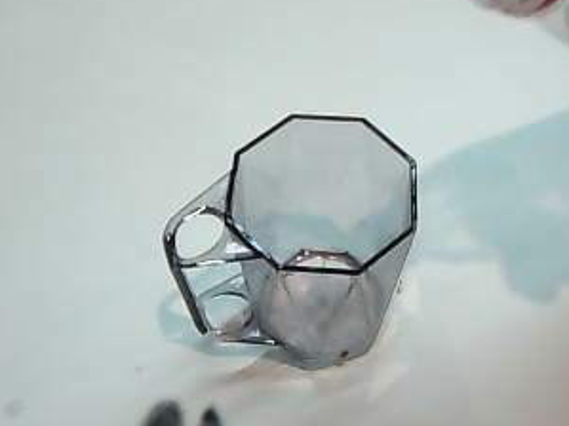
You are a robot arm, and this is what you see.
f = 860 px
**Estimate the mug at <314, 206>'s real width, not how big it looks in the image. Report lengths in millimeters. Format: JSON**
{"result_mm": 89}

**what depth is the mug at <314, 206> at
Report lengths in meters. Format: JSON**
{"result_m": 0.43}

